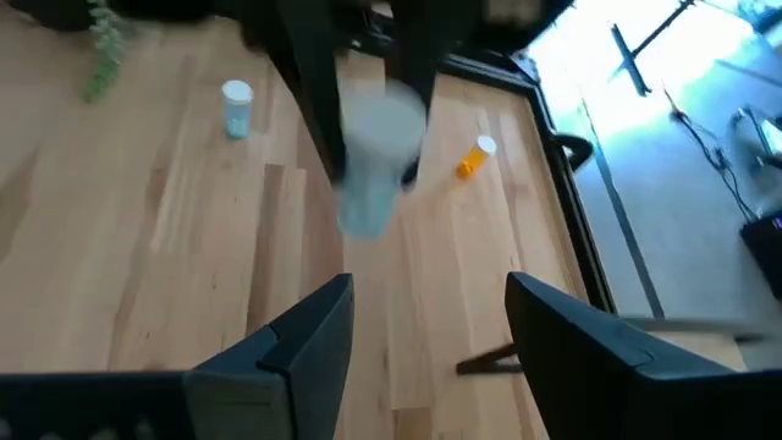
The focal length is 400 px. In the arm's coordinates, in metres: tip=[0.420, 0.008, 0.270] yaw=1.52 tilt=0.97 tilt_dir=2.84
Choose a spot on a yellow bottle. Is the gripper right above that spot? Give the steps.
Yellow bottle: pixel (484, 148)
Spot straight below the gripper: (298, 409)
Error right in the image ≈ 0.174 m
Error up in the image ≈ 0.289 m
Image right, in the arm's axes = (cos(yaw), sin(yaw)) = (cos(1.52), sin(1.52)) = (0.051, 0.999)
Image up, in the arm's axes = (-sin(yaw), cos(yaw)) = (-0.999, 0.051)
Move = error right × image right + error up × image up = 0.174 × (0.051, 0.999) + 0.289 × (-0.999, 0.051) = (-0.280, 0.189) m
Target = tip + move = (0.420, 0.008) + (-0.280, 0.189) = (0.140, 0.197) m
Length of the move = √((-0.280)² + 0.189²) = 0.338 m
Lined up (within 0.02 m)? 0.338 ≥ 0.02, so no
